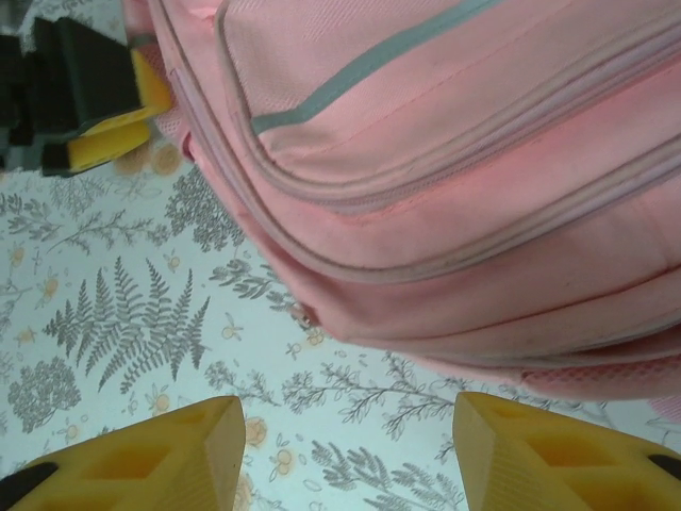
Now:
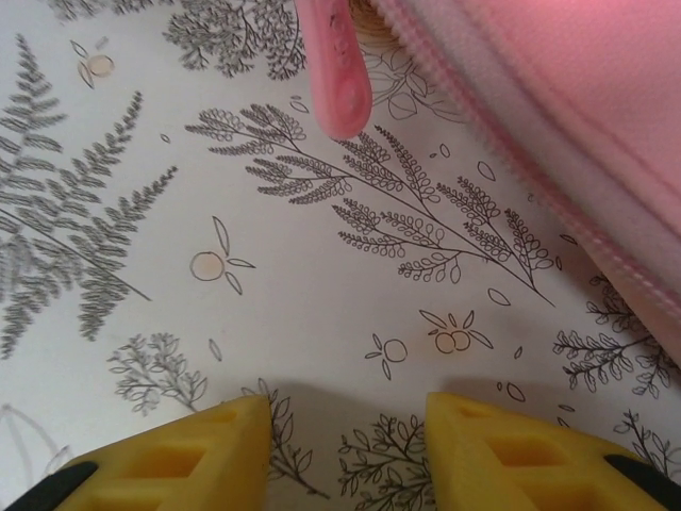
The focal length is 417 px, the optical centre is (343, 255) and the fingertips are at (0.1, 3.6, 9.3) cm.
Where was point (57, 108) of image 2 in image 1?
[165, 284]
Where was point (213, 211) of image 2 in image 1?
[225, 310]
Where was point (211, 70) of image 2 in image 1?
[212, 250]
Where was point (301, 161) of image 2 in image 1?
[252, 280]
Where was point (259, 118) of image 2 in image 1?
[233, 266]
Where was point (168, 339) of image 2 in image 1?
[220, 362]
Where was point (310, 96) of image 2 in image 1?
[250, 249]
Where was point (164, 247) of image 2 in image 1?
[212, 329]
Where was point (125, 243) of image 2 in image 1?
[199, 331]
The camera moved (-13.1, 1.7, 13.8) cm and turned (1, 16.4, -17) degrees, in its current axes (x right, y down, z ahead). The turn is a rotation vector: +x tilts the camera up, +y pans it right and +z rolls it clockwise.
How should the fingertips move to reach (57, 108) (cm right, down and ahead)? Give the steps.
Match in image 1: (165, 284)
Lens distortion: small
Without the rotation = (165, 284) rotated by (-1, -16.4, 17) degrees = (-1, 214)
Shift in y = 214 - 108 = 106 px
Pixels from centre = 214 - 255 = -41 px
Depth = (focal length * move down - pixels from centre * move ahead) / shift = (417 * 1.7 - (-41) * 13.8) / 106 = (708.9 - (-565.8)) / 106 = 1274.7 / 106 = 12.0 cm
Right of the camera = (x - centre x) * depth / focal length = (57 - 343) * 12.0 / 417 = -8.2 cm
Down from the camera = (y - centre y) * depth / focal length = (108 - 255) * 12.0 / 417 = -4.2 cm
Offset = (right, down, depth) - fingertips = (-8.2, -4.2, 12.0) - (0.1, 3.6, 9.3) = (-8.3, -7.8, 2.7) cm
Would the fingertips close on that exact spot? no
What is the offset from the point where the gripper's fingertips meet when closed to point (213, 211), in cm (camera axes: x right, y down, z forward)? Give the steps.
Match in image 1: (225, 310)
Lens distortion: small
Without the rotation = (225, 310) rotated by (-1, -16.4, 17) degrees = (67, 264)
Shift in x = 67 - 213 = -146 px
Pixels from centre = 67 - 343 = -276 px
Depth = (focal length * move right - pixels from centre * move ahead) / shift = (417 * (-13.1) - (-276) * 13.8) / (-146) = (-5462.7 - (-3808.8)) / (-146) = -1653.9 / (-146) = 11.3 cm
Right of the camera = (x - centre x) * depth / focal length = (213 - 343) * 11.3 / 417 = -3.5 cm
Down from the camera = (y - centre y) * depth / focal length = (211 - 255) * 11.3 / 417 = -1.2 cm
Offset = (right, down, depth) - fingertips = (-3.5, -1.2, 11.3) - (0.1, 3.6, 9.3) = (-3.6, -4.8, 2.0) cm
Would the fingertips close on that exact spot? no
